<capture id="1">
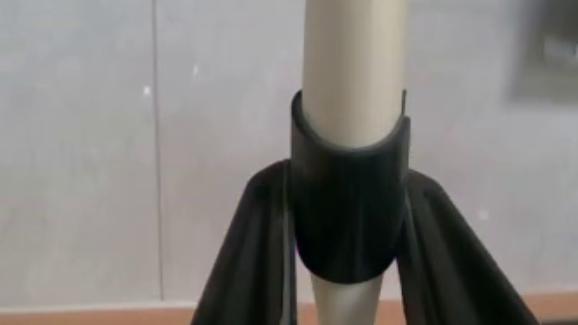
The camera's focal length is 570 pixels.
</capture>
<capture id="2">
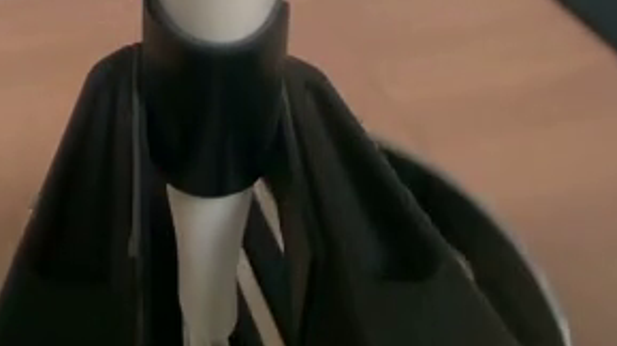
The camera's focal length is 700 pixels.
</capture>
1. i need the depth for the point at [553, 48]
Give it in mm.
600 millimetres
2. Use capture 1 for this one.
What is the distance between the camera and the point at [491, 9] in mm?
676 millimetres
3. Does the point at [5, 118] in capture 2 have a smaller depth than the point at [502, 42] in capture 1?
yes
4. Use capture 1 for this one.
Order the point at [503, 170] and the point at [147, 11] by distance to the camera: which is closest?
the point at [147, 11]
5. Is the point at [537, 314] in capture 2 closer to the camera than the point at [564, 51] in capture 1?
yes
